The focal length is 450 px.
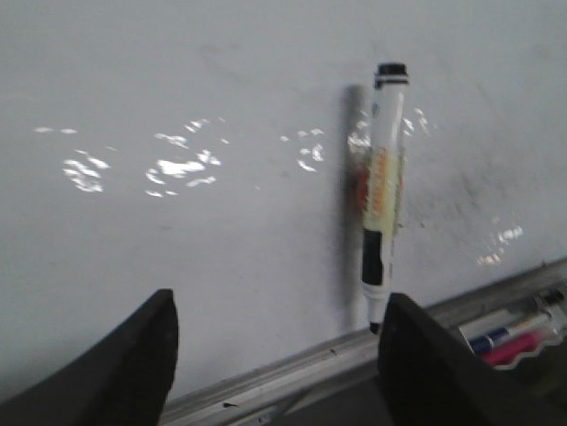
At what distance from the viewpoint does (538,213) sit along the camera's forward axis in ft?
1.084

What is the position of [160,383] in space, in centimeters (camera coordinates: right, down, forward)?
(-2.7, 3.8, 10.3)

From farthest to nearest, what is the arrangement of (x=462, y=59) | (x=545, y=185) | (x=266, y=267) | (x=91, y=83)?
(x=545, y=185) → (x=462, y=59) → (x=266, y=267) → (x=91, y=83)

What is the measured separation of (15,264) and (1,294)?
0.012 meters

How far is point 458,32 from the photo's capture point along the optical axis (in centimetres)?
25.6

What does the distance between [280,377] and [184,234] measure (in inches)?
3.67

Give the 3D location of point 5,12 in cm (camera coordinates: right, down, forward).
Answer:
(-9.5, -6.8, 15.2)

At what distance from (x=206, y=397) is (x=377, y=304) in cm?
9.4

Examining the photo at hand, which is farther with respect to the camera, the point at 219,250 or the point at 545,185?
the point at 545,185

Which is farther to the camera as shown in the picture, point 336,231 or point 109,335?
point 336,231

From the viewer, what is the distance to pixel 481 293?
30.9 centimetres

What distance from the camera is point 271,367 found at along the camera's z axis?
23.3cm

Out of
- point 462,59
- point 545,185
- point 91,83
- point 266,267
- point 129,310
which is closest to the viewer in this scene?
point 91,83

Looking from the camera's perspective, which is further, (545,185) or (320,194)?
(545,185)

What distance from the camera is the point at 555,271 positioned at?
0.350 m

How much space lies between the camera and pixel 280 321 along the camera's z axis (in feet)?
0.760

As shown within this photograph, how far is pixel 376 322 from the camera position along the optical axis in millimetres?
239

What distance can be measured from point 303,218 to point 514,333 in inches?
7.68

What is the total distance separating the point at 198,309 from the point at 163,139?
0.255 feet

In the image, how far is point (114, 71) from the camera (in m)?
0.172

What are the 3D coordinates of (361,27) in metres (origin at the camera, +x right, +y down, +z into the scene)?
(0.039, -0.092, 0.223)

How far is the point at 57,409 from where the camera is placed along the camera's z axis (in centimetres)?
6.7

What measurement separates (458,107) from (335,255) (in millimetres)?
116
